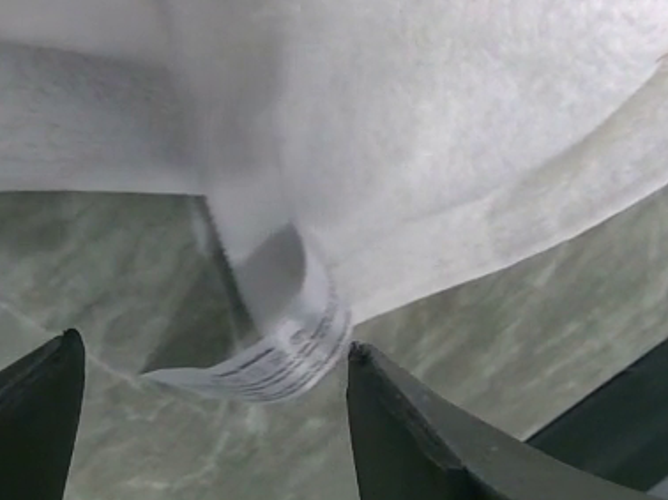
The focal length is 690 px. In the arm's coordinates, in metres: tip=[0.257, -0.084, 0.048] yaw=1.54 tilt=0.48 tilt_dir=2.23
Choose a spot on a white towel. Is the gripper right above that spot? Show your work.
White towel: at (462, 48)
Where the gripper would land: (160, 256)
Error right in the picture ≈ 0.059 m
Error up in the picture ≈ 0.058 m
Picture right, in the arm's axes = (cos(yaw), sin(yaw)) = (cos(1.54), sin(1.54)) = (0.031, 1.000)
Picture up, in the arm's axes = (-sin(yaw), cos(yaw)) = (-1.000, 0.031)
Move = error right * picture right + error up * picture up = 0.059 * (0.031, 1.000) + 0.058 * (-1.000, 0.031) = (-0.056, 0.061) m
Target = tip + move = (0.257, -0.084) + (-0.056, 0.061) = (0.201, -0.023) m
Length of the move = sqrt((-0.056)^2 + 0.061^2) = 0.083 m
Lined up (within 0.02 m)? 0.083 >= 0.02, so no
